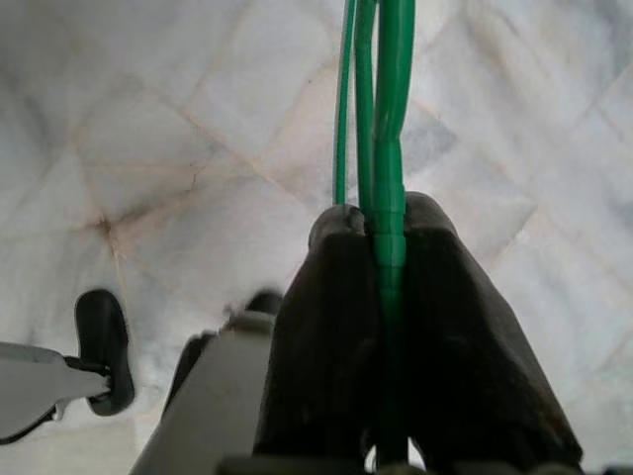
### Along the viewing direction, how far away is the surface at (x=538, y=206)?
Its depth is about 26.4 inches.

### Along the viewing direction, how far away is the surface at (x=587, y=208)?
Its depth is about 26.6 inches.

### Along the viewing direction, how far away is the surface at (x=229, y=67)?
Its depth is about 24.8 inches.

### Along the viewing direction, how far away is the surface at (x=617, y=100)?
Its depth is about 26.8 inches.

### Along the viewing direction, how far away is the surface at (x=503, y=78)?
Its depth is about 26.1 inches.

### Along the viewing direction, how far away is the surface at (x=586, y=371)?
Its depth is about 27.0 inches.

